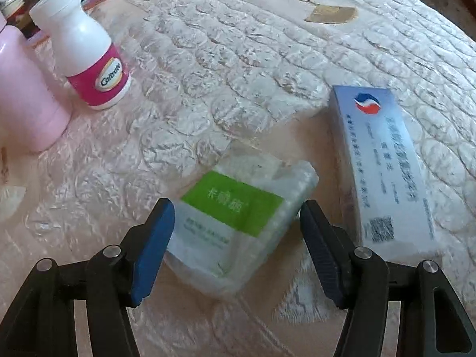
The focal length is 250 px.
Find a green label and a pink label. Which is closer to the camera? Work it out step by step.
Green label: at (245, 208), depth ≈ 11.2 cm
Pink label: at (96, 85), depth ≈ 16.4 cm
Comparison: 11.2 < 16.4
Closer: green label
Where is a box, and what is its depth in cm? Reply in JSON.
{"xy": [383, 193], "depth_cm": 10.5}
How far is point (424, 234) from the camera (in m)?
0.090
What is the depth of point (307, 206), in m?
0.107
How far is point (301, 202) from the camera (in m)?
0.113
